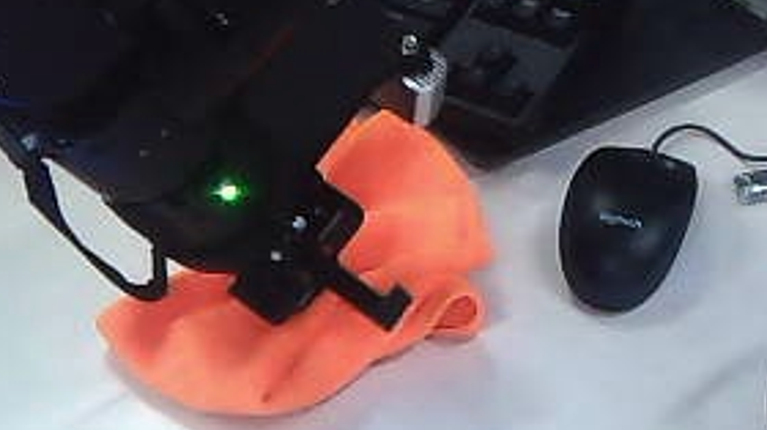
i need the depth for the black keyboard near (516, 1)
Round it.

67 cm

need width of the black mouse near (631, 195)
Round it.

6 cm

